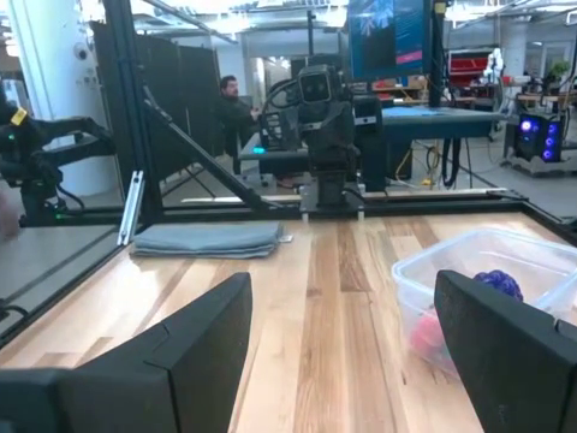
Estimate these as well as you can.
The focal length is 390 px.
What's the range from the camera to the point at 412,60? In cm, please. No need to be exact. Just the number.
102
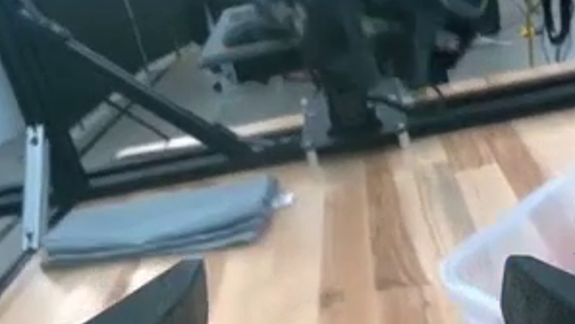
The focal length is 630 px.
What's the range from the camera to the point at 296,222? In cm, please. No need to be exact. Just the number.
61
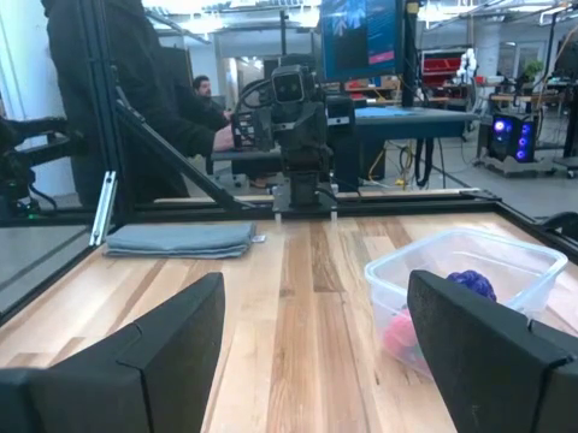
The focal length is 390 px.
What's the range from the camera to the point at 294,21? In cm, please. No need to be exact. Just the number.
442
